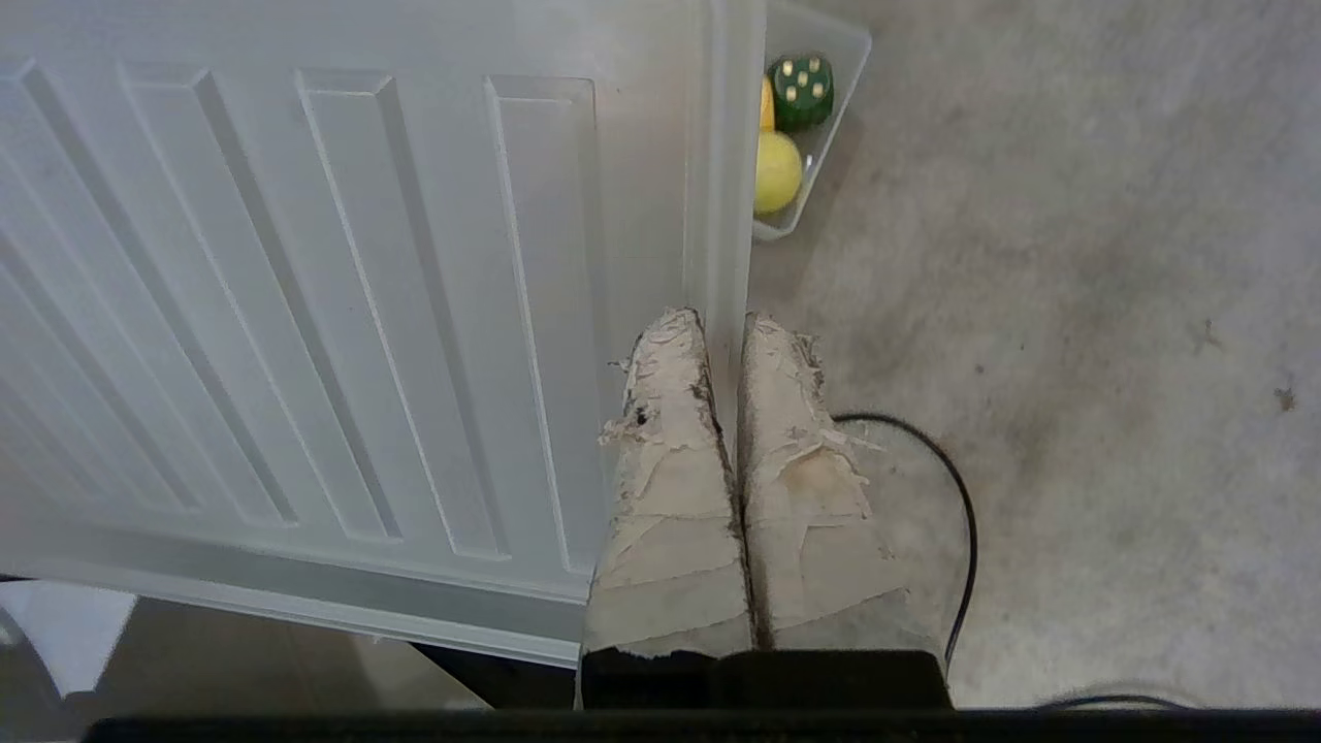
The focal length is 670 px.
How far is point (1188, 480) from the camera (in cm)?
55.1
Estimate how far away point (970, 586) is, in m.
0.549
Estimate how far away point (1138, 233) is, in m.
0.561
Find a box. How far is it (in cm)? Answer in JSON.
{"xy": [852, 46], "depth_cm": 51.7}
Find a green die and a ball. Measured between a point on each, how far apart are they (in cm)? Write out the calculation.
Green die: at (804, 92), depth ≈ 53.5 cm
Ball: at (776, 170), depth ≈ 53.0 cm
Difference across the image ≈ 7.0 cm
Depth difference = 53.5 − 53.0 = 0.5 cm
Straight-line distance = √(difference across the image² + depth difference²) = √(7.0² + 0.5²) = 7.0 cm
